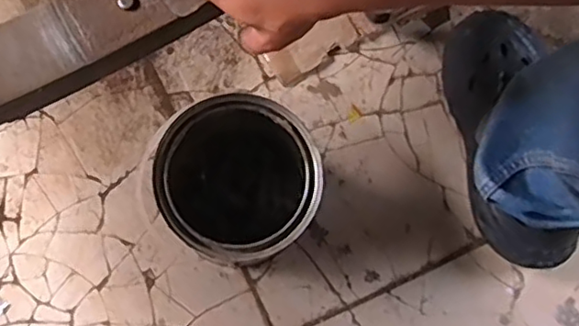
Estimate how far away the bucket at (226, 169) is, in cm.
62.2
